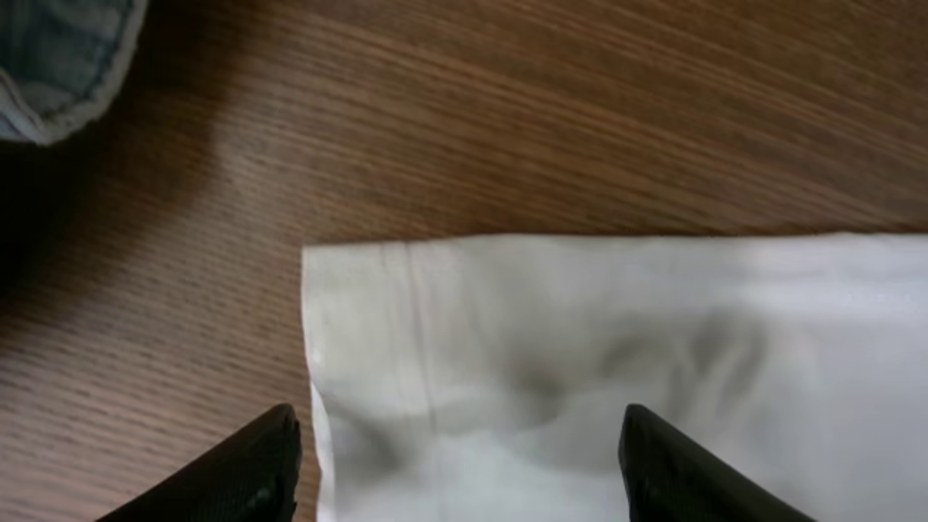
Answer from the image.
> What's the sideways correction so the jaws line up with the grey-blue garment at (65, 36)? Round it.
With respect to the gripper tips, the lateral displacement of the grey-blue garment at (65, 36) is 7 cm left.
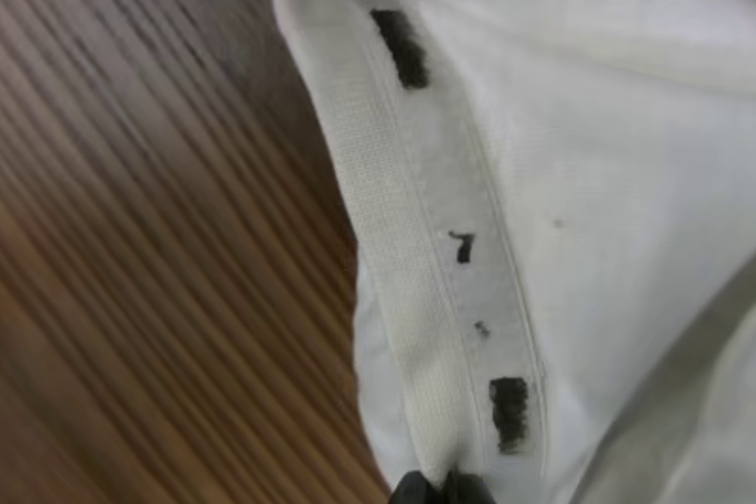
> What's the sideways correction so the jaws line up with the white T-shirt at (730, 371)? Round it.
With respect to the gripper tips, the lateral displacement of the white T-shirt at (730, 371) is 6 cm right.
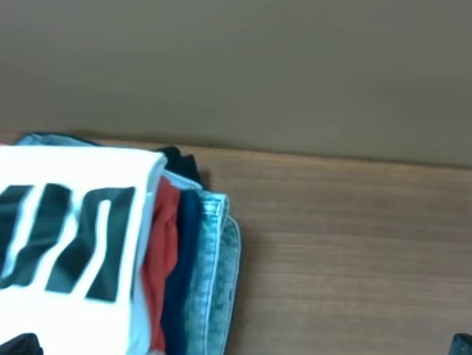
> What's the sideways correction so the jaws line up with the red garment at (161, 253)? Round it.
With respect to the gripper tips, the lateral displacement of the red garment at (161, 253) is 7 cm left.
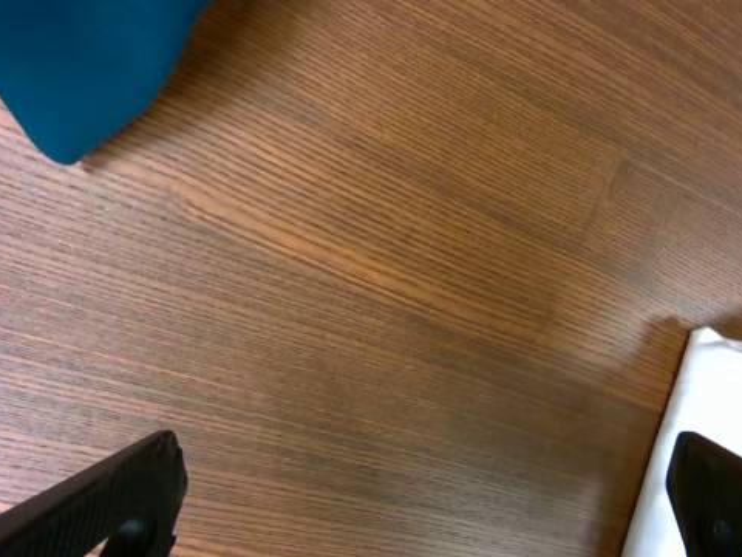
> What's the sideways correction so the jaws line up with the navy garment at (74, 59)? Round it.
With respect to the gripper tips, the lateral displacement of the navy garment at (74, 59) is 10 cm left.
